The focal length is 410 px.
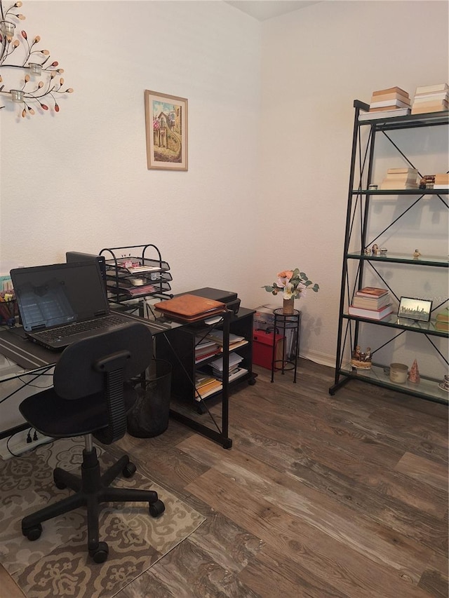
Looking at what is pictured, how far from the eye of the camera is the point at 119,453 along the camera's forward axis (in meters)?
2.22

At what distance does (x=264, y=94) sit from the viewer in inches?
134

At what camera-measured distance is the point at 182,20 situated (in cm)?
265

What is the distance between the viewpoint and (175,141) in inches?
109

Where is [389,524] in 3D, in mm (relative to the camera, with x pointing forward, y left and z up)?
(1792, -721, -987)

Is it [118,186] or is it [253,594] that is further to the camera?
[118,186]

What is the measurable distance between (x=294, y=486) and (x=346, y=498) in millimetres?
247

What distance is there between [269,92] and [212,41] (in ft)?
2.20

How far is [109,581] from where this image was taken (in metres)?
1.50

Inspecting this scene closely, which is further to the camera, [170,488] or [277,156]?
[277,156]

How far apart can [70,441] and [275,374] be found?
5.20 ft

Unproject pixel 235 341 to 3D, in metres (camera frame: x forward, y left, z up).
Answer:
(2.84, -0.08, -0.30)

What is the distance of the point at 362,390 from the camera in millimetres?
2984

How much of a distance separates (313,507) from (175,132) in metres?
2.37

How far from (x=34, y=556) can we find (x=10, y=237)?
4.69 ft

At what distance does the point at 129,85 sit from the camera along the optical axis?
2.44 m

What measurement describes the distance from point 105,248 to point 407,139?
2091mm

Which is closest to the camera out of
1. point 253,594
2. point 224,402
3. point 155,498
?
point 253,594

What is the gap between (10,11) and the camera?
6.13 ft

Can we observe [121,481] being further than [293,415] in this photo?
No

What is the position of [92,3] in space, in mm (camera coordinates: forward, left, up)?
(2184, 706, 1577)

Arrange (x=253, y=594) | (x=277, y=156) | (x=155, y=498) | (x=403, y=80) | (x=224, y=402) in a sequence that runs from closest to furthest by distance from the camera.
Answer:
(x=253, y=594)
(x=155, y=498)
(x=224, y=402)
(x=403, y=80)
(x=277, y=156)

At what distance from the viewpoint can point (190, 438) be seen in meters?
2.36
